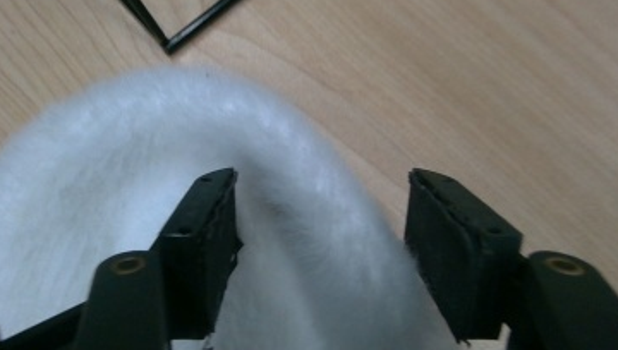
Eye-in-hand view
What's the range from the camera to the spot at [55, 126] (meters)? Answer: 0.127 meters.
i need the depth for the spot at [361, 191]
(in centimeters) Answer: About 13.5 centimeters.
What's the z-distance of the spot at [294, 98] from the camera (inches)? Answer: Depth: 5.6 inches.
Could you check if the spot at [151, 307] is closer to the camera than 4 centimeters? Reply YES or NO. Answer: NO.
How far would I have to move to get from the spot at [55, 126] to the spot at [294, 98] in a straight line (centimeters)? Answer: ~8.6 centimeters
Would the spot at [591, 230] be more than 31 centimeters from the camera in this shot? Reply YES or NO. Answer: NO.
